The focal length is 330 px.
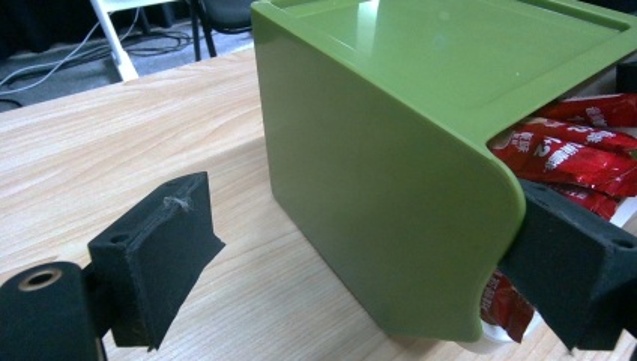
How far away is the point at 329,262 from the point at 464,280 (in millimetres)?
103

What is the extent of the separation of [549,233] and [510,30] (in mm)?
111

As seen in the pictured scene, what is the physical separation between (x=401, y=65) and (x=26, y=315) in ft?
0.396

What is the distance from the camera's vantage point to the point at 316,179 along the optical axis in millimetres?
163

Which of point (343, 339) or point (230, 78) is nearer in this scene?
point (343, 339)

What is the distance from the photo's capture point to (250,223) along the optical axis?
220 millimetres

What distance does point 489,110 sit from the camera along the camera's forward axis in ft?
0.296

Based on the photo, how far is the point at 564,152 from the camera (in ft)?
0.432

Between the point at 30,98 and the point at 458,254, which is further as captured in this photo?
the point at 30,98

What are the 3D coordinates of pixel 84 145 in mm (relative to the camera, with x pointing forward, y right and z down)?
(272, -196, -30)

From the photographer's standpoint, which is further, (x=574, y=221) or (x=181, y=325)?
(x=181, y=325)

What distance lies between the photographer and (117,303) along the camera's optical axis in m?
0.061

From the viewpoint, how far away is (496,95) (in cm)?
10.4

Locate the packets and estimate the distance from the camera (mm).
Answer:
(577, 148), 132 mm

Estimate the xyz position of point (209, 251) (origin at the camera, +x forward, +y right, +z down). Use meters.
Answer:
(0.092, -0.031, 0.020)

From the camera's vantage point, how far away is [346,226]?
0.155 m

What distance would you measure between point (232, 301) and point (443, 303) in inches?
4.67

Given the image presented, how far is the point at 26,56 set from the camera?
1608 mm
